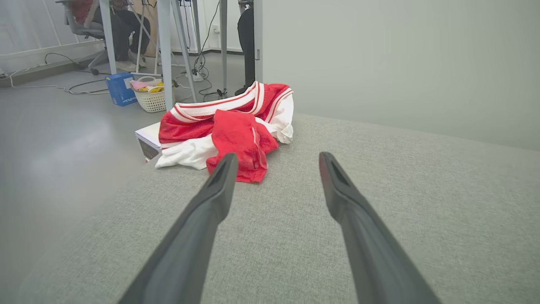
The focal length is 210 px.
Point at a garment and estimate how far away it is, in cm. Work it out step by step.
Location: (230, 127)
Edge pixels: (213, 142), (269, 152)
Size in pixels = sqrt((269 - 213)**2 + (152 - 142)**2) = 57 px
Real size ~ 7.9 cm
Depth = focal length * real size / size in pixels = 210 * 7.9 / 57 = 29.1 cm
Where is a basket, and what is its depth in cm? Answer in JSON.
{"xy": [154, 95], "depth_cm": 115.4}
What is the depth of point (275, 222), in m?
0.22
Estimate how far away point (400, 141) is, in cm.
35.9
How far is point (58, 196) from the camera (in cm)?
70.5
